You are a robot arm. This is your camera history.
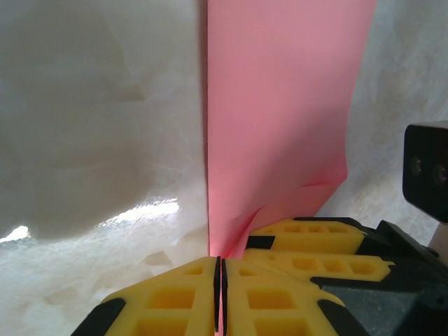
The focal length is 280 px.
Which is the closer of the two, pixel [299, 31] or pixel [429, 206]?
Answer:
Pixel [299, 31] is closer.
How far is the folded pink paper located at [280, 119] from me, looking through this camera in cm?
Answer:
Somewhere near 12.9 centimeters.
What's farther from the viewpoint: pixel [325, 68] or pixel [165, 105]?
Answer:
I think pixel [325, 68].
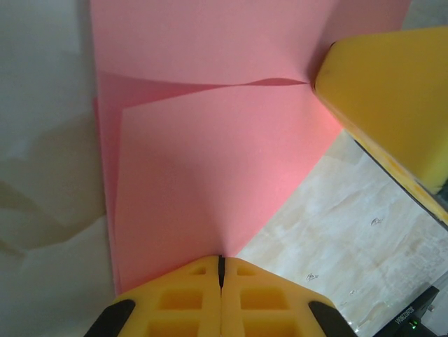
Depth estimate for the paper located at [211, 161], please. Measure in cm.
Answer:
7.3 centimeters or so.
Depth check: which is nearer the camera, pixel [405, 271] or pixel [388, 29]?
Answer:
Pixel [388, 29], by the look of it.
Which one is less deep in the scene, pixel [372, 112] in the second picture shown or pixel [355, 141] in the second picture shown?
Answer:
Pixel [372, 112] in the second picture shown is closest.
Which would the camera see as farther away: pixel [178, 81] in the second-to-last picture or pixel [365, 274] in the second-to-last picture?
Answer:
Probably pixel [365, 274] in the second-to-last picture.
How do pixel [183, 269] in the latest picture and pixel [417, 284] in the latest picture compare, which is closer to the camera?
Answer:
Should be pixel [183, 269] in the latest picture.
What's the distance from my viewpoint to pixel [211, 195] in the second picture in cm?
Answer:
7.8 centimeters from the camera.
